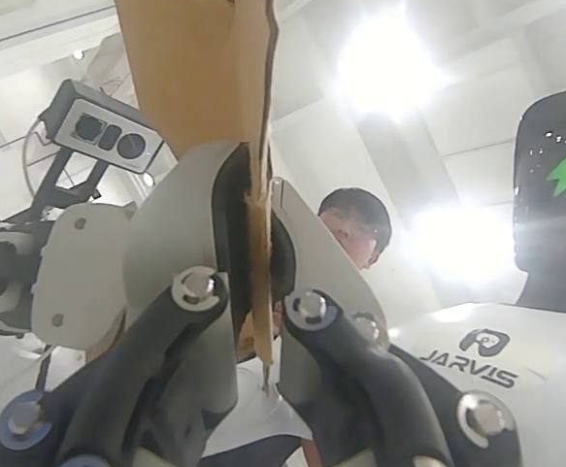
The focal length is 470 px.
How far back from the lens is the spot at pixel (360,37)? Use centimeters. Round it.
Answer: approximately 530cm
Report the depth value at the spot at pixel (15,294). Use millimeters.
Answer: approximately 220mm
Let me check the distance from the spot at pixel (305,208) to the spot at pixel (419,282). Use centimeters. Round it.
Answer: approximately 597cm
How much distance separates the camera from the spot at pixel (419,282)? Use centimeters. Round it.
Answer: approximately 582cm
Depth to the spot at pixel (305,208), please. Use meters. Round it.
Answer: approximately 0.12m
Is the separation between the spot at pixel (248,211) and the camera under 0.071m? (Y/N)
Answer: N
